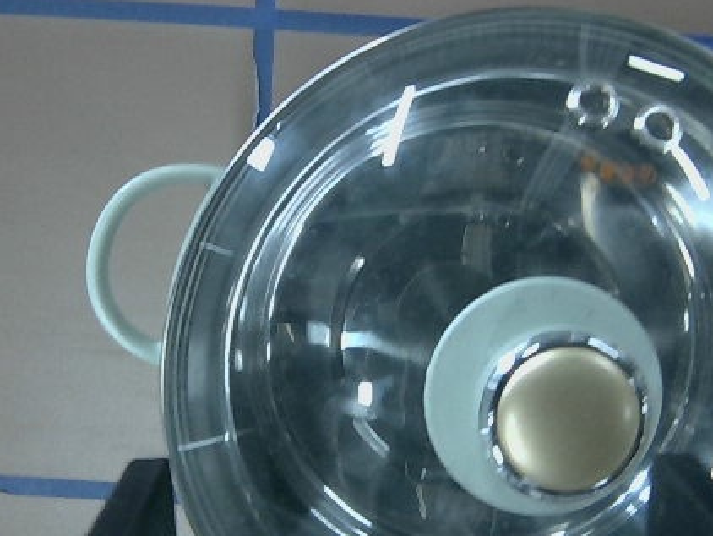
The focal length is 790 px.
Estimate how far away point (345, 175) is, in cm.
28.1
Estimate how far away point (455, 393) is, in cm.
22.2
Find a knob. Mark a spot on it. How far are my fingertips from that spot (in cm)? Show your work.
Where the fingertips would meet: at (408, 481), depth ≈ 15.9 cm
Knob: at (568, 416), depth ≈ 20.3 cm
Forward = object depth - fingertip depth = 20.3 - 15.9 = 4.4 cm
Right of the fingertips ≈ 4.4 cm
Down from the fingertips ≈ -0.6 cm
Distance = √(forward² + right² + down²) = √(4.4² + 4.4² + (-0.6)²) = 6.3 cm
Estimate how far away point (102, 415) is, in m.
0.403
